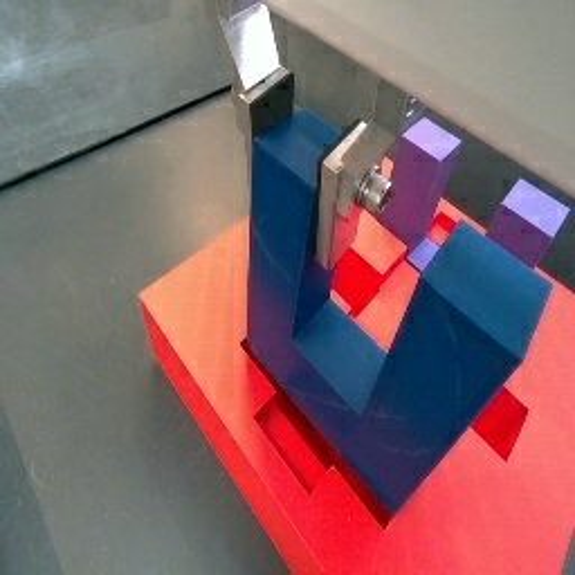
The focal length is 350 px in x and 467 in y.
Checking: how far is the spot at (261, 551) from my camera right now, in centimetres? 19.9 cm
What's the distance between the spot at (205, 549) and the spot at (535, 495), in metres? 0.175 m
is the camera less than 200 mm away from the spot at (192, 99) no
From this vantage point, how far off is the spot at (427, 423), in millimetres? 125 mm
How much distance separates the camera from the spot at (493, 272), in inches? 4.2 in
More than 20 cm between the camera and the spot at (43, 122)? yes
